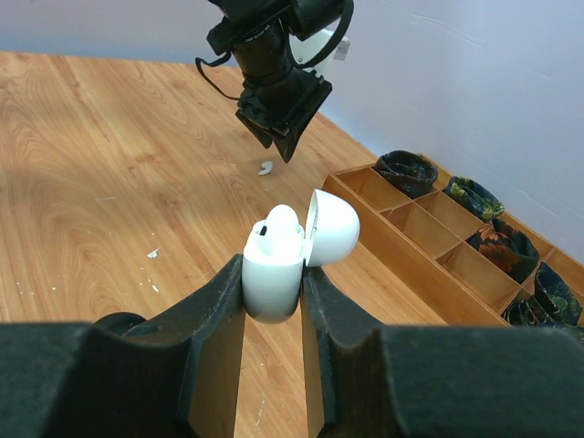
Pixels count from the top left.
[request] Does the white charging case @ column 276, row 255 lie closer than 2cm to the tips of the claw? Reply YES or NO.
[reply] NO
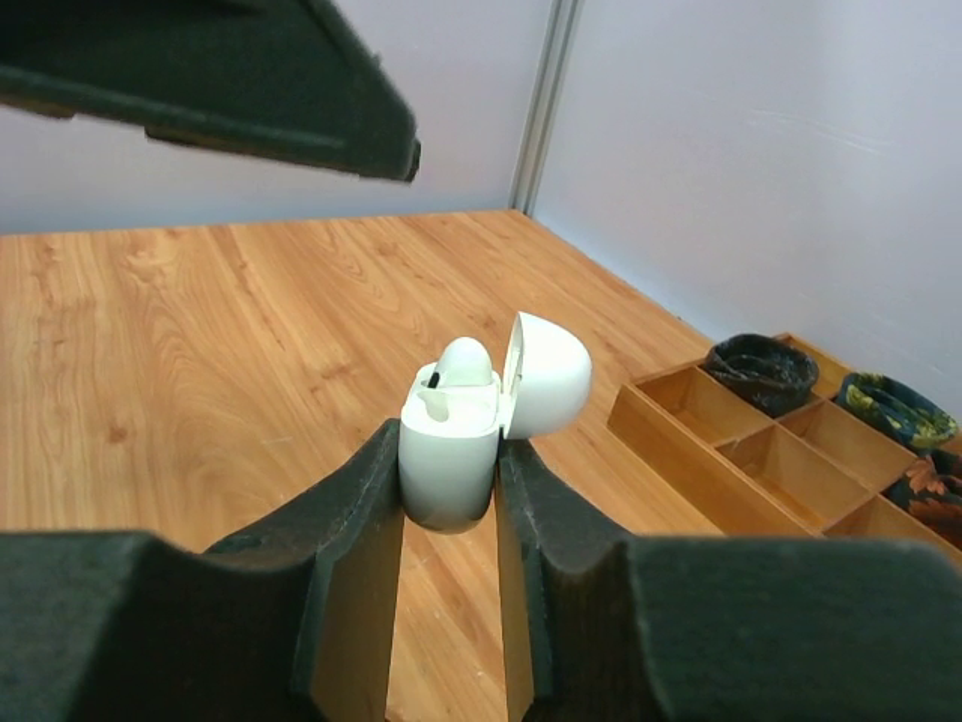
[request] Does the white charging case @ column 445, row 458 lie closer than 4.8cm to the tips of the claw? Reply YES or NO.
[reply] YES
